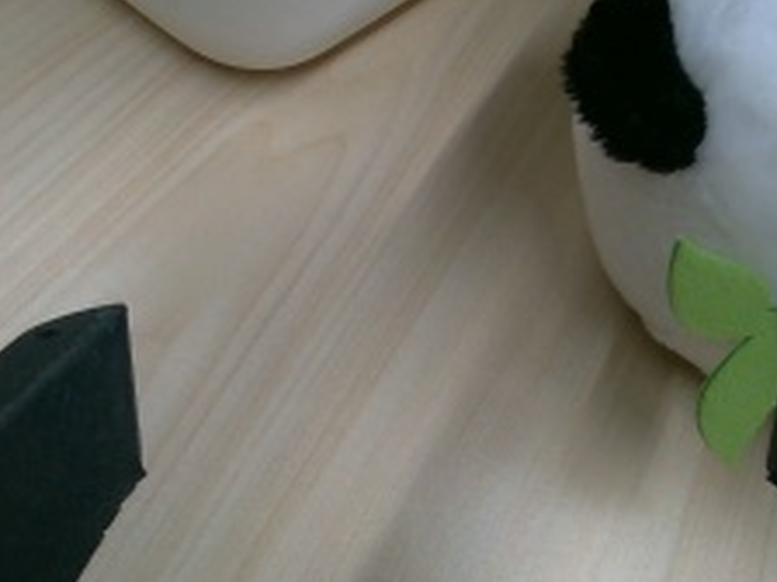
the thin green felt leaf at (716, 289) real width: 1.9 centimeters
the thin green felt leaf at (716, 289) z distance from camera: 15.2 centimeters
